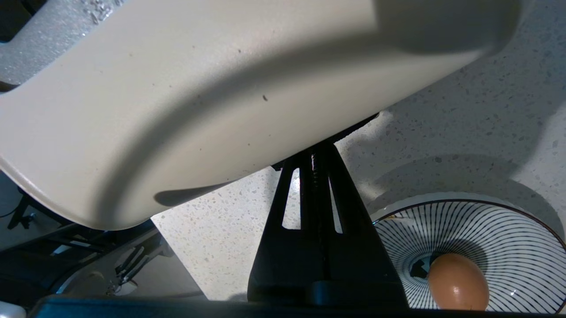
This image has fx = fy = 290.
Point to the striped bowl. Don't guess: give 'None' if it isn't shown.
column 499, row 229
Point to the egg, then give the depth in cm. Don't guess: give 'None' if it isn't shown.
column 457, row 282, 22.8 cm
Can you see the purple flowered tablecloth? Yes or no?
no
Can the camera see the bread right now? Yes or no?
no
